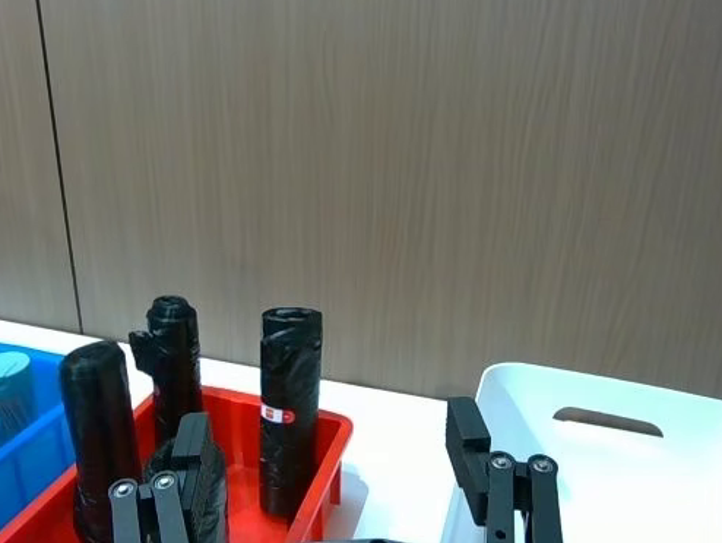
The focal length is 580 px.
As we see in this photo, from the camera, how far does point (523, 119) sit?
52.1 centimetres

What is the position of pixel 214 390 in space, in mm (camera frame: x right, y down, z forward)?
(-128, 103, 498)

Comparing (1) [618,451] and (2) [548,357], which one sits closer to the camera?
(1) [618,451]

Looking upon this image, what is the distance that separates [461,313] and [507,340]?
5.3 cm

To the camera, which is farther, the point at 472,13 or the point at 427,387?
the point at 427,387

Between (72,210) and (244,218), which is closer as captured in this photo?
(244,218)

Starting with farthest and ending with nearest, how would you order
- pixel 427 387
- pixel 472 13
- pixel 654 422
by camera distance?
pixel 427 387
pixel 472 13
pixel 654 422

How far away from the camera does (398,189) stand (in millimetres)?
570

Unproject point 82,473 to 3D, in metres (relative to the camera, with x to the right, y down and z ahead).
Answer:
(-0.183, 0.133, 0.370)

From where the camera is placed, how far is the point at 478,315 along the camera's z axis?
596 millimetres

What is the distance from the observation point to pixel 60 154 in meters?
0.648

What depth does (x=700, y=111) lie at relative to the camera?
0.488 metres

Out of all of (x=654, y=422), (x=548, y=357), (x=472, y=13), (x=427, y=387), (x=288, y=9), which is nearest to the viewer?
(x=654, y=422)

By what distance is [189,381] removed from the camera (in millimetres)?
456

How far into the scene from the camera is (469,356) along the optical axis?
2.015 feet

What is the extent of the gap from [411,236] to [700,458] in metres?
0.297

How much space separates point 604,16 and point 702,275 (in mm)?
242

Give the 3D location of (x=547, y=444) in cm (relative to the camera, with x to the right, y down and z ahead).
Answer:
(15.1, 14.0, 48.8)

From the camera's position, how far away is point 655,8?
46.9cm

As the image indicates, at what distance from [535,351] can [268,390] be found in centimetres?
29.4

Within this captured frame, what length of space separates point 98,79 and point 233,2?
0.183 m

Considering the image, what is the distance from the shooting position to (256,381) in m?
0.658

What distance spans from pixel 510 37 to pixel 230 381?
45.8 cm
